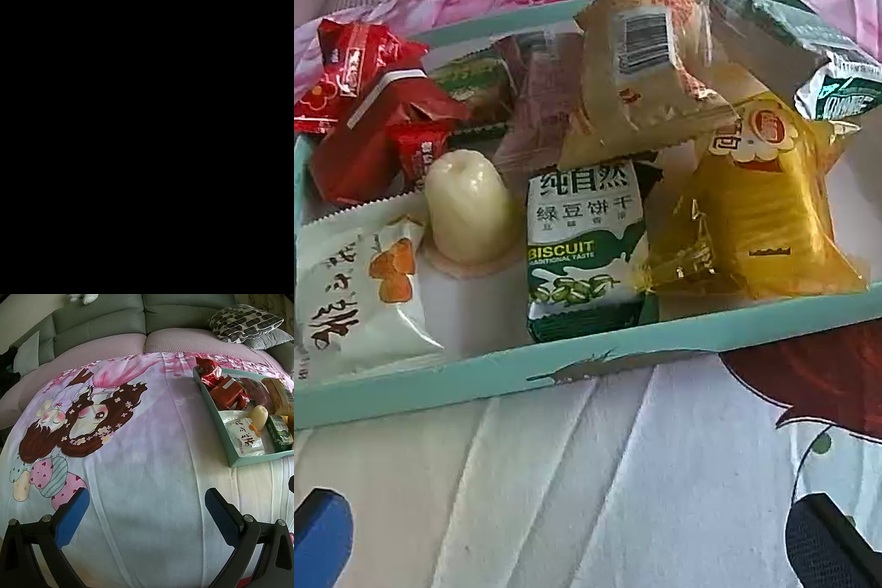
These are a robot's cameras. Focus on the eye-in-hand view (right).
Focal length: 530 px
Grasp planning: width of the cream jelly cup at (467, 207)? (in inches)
1.4 in.

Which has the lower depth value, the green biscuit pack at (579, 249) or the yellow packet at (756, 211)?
The yellow packet.

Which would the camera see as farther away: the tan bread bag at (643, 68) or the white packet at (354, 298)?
The white packet.

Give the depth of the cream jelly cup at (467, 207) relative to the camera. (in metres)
0.184 m.

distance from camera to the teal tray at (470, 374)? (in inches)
6.3 in.

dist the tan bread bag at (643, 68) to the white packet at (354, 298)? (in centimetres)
13.0 cm.

